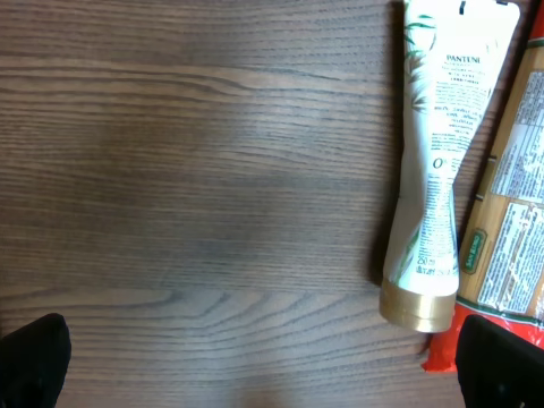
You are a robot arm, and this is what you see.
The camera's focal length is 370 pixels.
The camera is separated from the spot at (426, 268) by 23.1 centimetres.
The camera is separated from the spot at (286, 92) by 24.9 centimetres.
The camera is separated from the spot at (337, 389) by 30.8 centimetres.
The camera is separated from the spot at (521, 43) by 25.1 centimetres.
The camera is separated from the spot at (54, 226) by 25.8 centimetres.
The camera is separated from the spot at (373, 57) by 24.9 centimetres.
The spot at (102, 110) lies at roughly 24.2 centimetres from the camera.
The estimated distance from the spot at (286, 92) to the spot at (337, 389) is 24.2 centimetres.
